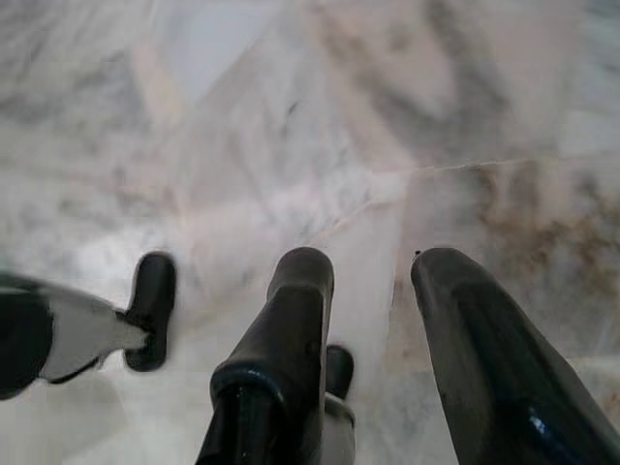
- How far is point (68, 209) from me, looking through this camera, in inches? Just the number.
= 26.2
- How far does the camera sit from point (220, 185), in inches? Just the number.
= 25.5
- I need to know: is point (574, 348) over 50 inches from the camera?
= Nope
- How far into the scene is point (358, 136), counting from the camera, in inches? Just the number.
= 24.8
